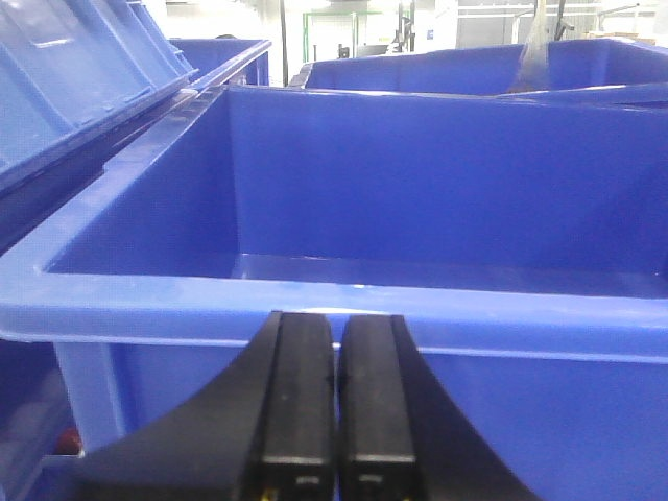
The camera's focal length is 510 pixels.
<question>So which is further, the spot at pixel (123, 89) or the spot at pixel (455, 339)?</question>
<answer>The spot at pixel (123, 89).</answer>
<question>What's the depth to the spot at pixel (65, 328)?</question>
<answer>Approximately 6.2 inches.</answer>
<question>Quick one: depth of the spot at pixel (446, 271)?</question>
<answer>Approximately 20.0 inches.</answer>
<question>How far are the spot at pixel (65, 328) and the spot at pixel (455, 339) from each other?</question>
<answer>Approximately 4.7 inches.</answer>
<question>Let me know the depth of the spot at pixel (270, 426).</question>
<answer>Approximately 3.2 inches.</answer>
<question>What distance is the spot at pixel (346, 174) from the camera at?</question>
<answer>Approximately 19.3 inches.</answer>
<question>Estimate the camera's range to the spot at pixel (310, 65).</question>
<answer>Approximately 33.2 inches.</answer>
